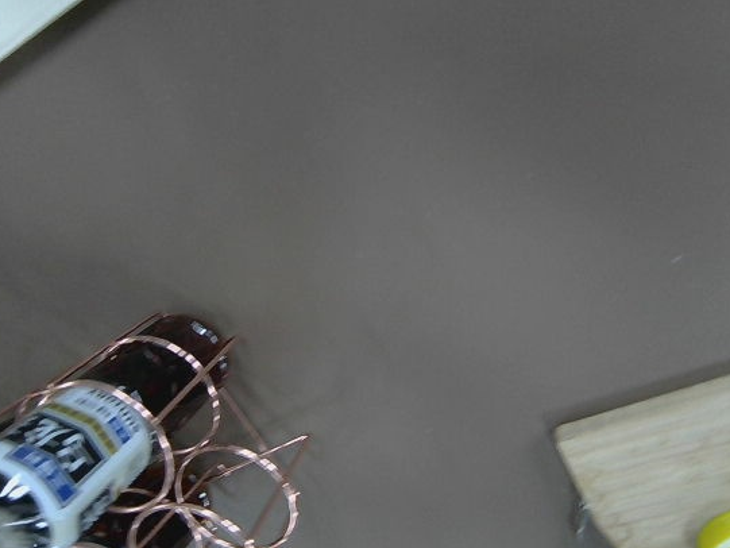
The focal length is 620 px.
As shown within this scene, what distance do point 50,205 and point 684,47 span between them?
404 millimetres

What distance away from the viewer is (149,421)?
1.136 feet

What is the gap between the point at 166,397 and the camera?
0.38 m

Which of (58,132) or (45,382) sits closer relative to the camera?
(58,132)

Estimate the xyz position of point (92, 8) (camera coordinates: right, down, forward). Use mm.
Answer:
(-161, -157, 371)

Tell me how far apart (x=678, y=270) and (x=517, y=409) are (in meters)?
0.14

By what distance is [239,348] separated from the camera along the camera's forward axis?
0.45 metres

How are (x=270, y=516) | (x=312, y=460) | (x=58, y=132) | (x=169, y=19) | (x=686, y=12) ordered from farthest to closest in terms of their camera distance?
(x=270, y=516), (x=312, y=460), (x=58, y=132), (x=169, y=19), (x=686, y=12)

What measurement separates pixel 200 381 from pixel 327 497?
15.9cm

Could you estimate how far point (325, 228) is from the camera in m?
0.40

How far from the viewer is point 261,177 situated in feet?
1.30

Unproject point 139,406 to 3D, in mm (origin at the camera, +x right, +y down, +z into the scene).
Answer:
(-124, 73, 345)

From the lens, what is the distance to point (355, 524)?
0.50 m

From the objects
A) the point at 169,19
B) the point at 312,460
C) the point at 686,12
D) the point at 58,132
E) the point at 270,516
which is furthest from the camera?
the point at 270,516

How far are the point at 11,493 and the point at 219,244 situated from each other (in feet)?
0.63

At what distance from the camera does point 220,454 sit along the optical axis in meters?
0.49

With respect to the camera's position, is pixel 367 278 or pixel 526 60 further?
pixel 367 278

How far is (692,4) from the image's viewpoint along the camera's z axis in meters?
0.32

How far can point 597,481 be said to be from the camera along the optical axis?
1.407 ft

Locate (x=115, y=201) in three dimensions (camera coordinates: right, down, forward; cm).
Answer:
(-16.8, -4.8, 42.1)

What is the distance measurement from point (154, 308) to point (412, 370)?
0.19m

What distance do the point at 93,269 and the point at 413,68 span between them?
0.868 feet

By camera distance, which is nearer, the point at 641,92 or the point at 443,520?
the point at 641,92
